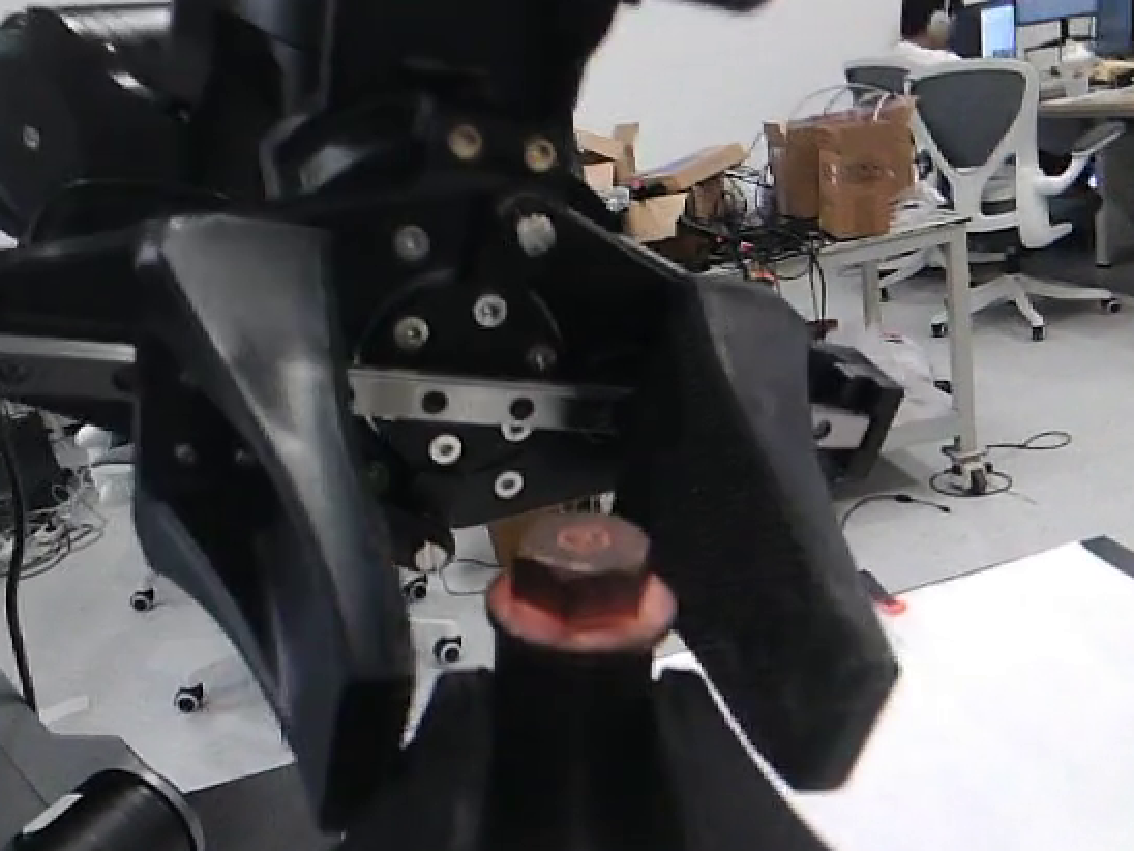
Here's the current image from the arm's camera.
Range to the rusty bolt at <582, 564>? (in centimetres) The estimated depth of the rusty bolt at <582, 564> from the camera is 9.8 centimetres.
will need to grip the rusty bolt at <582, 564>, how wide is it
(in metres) The true width of the rusty bolt at <582, 564> is 0.013 metres.
